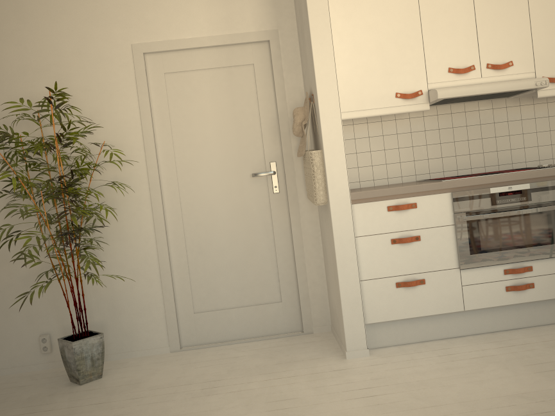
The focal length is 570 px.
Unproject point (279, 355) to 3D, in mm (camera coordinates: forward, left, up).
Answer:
(3440, -12, -888)

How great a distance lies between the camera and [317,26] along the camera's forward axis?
3133mm

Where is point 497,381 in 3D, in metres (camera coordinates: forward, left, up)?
(2.65, -1.03, -0.81)

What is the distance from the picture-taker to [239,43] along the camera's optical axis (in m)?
3.72

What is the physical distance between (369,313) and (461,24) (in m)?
1.84

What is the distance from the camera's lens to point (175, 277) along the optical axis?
3.80m

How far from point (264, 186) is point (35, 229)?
1508mm

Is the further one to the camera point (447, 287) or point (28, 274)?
point (28, 274)

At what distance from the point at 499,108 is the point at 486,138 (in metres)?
0.22

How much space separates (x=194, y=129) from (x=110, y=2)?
0.97 m

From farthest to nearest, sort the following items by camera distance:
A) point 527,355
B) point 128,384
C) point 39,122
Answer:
point 39,122
point 128,384
point 527,355

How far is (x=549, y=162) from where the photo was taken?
12.6ft

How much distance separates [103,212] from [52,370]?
1.07 meters

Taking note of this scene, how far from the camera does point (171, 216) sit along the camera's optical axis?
12.4 ft

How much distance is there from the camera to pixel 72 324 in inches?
136

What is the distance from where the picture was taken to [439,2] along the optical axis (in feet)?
11.3

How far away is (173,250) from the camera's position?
3793 mm

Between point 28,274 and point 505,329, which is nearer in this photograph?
point 505,329

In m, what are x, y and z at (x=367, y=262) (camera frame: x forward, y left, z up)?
(3.26, -0.52, -0.31)

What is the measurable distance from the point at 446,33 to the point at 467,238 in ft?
4.14

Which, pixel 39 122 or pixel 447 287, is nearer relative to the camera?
pixel 447 287

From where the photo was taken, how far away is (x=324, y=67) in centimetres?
315

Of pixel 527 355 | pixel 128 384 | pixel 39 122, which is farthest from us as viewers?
pixel 39 122
